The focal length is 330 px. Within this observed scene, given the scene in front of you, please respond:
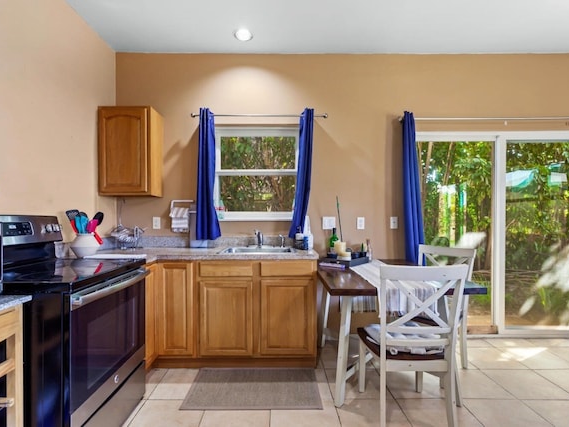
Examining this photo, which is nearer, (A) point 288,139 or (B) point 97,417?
(B) point 97,417

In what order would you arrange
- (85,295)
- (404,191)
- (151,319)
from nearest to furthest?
(85,295), (151,319), (404,191)

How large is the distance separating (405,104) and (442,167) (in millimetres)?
706

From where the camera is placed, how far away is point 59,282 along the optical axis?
133 centimetres

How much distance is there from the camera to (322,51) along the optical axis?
9.85 feet

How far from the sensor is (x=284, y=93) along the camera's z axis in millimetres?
3038

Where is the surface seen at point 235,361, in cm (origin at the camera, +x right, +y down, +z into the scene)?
(-38, 113, 249)

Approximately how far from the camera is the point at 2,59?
1768 millimetres

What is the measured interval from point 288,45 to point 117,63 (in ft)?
5.21

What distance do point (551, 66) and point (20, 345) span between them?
14.4 ft

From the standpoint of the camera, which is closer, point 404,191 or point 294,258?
point 294,258

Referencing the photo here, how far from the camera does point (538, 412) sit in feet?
6.49

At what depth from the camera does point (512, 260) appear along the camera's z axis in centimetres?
318

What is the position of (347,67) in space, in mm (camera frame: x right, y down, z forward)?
(587, -1363, 3056)

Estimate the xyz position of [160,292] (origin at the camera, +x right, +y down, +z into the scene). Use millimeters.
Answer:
(-935, 595, 2439)

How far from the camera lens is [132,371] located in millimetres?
1926

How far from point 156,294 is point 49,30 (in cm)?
194

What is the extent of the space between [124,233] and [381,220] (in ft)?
7.68

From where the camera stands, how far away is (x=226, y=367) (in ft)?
8.20

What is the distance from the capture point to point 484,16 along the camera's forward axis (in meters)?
2.52

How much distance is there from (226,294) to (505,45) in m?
3.25

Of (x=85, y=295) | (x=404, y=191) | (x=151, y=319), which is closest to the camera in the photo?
(x=85, y=295)

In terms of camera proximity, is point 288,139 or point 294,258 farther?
point 288,139
